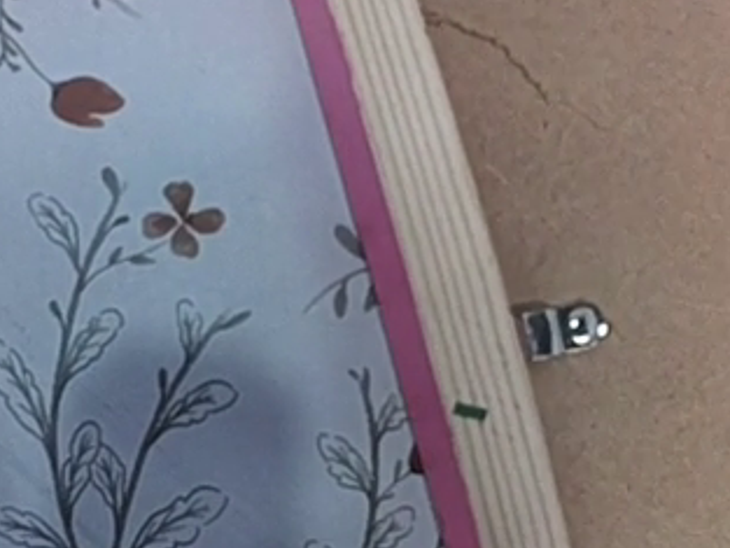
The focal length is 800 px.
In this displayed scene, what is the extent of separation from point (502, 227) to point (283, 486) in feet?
0.178

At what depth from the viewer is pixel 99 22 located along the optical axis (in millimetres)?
127

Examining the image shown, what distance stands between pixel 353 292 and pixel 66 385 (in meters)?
0.049

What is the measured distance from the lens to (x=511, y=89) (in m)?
0.128

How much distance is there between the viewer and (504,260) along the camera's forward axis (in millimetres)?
125

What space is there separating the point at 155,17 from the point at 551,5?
0.069 m

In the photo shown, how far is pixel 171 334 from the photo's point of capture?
12.3 centimetres

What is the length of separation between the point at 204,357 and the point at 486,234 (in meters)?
0.048

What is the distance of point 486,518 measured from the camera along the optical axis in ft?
0.364

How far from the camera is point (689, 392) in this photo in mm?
130

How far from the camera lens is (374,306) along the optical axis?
13.1cm

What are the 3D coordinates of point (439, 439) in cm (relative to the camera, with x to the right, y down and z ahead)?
(1.2, 2.7, 12.8)

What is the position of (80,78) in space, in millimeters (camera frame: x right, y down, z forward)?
(-47, -33, 125)

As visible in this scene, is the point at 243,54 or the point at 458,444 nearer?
the point at 458,444

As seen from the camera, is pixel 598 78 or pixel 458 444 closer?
pixel 458 444

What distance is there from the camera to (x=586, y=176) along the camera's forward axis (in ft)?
0.426

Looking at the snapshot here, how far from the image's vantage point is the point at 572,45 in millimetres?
132

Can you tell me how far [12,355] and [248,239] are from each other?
4.2cm

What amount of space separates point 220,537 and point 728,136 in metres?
0.116

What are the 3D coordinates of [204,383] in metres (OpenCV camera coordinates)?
(-0.026, 0.017, 0.123)
